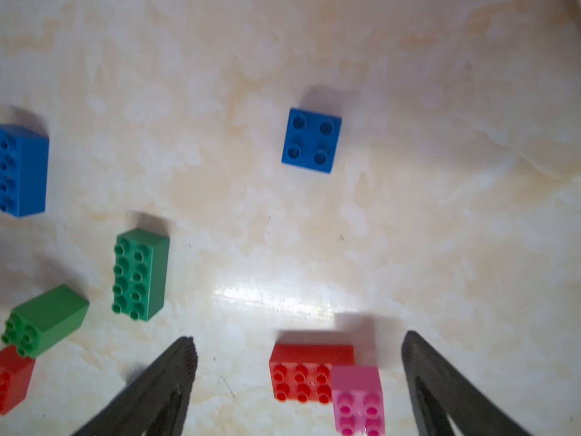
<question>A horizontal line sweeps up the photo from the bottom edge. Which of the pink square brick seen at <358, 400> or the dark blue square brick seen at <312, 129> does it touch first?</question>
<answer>The pink square brick</answer>
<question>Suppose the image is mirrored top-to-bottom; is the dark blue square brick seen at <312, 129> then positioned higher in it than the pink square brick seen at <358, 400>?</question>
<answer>No</answer>
